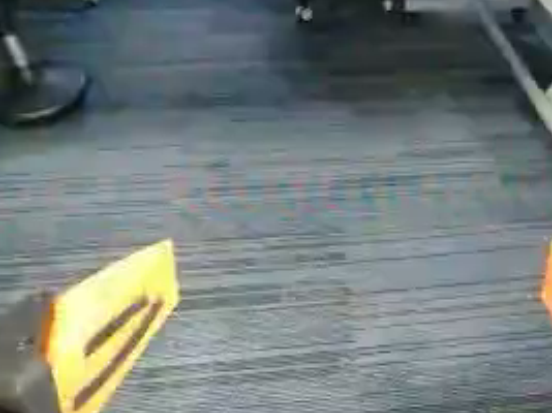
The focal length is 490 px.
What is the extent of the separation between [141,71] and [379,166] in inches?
36.78

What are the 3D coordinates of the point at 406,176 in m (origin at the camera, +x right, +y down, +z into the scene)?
(0.364, -0.084, 1.340)

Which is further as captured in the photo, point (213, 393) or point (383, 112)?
point (383, 112)

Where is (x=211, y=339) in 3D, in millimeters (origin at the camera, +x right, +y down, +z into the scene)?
(-126, 271, 1104)

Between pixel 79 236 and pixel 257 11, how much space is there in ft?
3.886

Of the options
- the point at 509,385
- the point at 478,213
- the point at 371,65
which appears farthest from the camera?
the point at 371,65

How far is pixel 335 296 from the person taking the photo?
1.135 meters

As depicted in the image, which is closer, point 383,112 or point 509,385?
point 509,385

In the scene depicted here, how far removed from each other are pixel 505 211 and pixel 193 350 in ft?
2.696

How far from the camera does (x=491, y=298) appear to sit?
108.6 cm

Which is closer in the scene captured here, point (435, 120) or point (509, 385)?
point (509, 385)

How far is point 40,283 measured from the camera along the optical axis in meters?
1.244

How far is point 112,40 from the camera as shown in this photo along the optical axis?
192.5cm

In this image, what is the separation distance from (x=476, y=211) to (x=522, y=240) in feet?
0.436

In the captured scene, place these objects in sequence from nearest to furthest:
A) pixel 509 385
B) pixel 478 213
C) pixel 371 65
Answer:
pixel 509 385, pixel 478 213, pixel 371 65

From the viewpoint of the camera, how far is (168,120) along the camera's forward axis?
1.581m

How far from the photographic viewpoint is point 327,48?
70.50 inches

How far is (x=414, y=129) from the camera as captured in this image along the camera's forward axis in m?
1.461

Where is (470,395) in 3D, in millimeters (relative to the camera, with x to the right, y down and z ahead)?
(381, 366, 969)

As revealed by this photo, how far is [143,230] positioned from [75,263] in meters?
0.163

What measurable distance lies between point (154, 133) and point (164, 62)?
389 millimetres

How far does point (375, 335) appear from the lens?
3.495ft

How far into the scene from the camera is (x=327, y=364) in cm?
104.3
